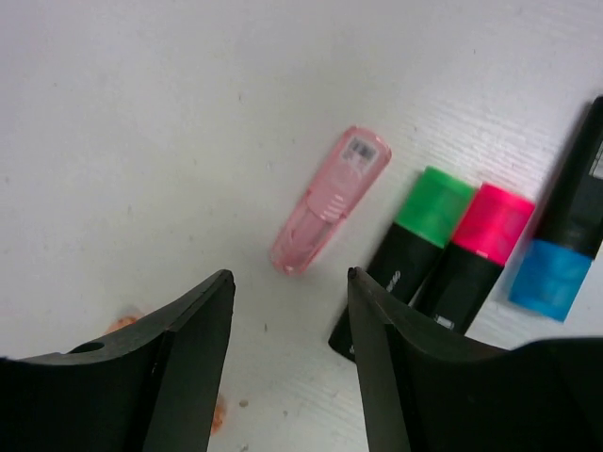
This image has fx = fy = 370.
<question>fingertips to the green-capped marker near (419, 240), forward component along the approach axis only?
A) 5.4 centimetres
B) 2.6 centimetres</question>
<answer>B</answer>
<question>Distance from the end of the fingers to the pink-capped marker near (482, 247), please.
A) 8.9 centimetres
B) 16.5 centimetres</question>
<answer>A</answer>
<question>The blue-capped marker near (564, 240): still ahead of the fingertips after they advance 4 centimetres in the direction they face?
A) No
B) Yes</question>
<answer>A</answer>
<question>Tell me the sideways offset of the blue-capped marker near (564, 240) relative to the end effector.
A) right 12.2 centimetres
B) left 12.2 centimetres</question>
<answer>A</answer>
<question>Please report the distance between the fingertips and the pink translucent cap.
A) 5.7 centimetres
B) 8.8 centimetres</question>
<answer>A</answer>
